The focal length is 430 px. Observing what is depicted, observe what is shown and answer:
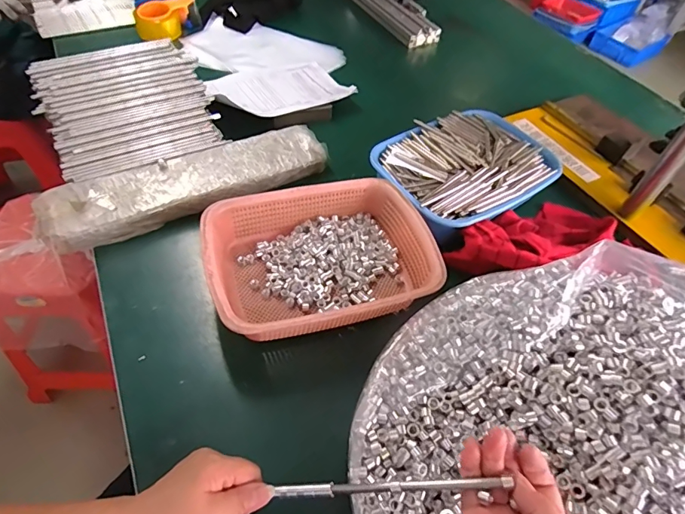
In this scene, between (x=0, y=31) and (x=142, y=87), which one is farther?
(x=0, y=31)

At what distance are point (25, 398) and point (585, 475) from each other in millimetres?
1307

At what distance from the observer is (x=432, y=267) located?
22.36 inches

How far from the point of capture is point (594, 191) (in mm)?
779

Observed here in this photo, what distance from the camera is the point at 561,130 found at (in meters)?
0.877

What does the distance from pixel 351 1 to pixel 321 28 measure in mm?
118

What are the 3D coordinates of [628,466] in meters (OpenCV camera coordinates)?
(0.247, 0.183, 0.392)

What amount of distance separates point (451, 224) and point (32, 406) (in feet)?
3.867

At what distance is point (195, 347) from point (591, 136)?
816mm

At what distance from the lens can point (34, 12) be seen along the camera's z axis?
978 mm

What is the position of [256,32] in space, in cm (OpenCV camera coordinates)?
(-21.6, -56.1, 106.8)

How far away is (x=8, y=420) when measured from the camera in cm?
109.3

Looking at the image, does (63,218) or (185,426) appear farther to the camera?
(63,218)

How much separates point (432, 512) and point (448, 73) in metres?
1.063

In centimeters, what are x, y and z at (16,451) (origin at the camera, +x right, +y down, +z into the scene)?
(-82.7, 49.4, 104.8)

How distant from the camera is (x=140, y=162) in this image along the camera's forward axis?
673 mm

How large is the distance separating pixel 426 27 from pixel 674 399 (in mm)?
970

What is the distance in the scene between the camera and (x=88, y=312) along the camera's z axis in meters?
0.866

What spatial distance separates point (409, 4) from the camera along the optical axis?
1.115m

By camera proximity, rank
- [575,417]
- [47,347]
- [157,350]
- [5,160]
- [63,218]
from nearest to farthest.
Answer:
[575,417], [157,350], [63,218], [47,347], [5,160]

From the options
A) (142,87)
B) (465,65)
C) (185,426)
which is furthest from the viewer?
(465,65)

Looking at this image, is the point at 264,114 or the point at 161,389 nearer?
the point at 161,389

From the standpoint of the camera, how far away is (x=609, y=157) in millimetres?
813
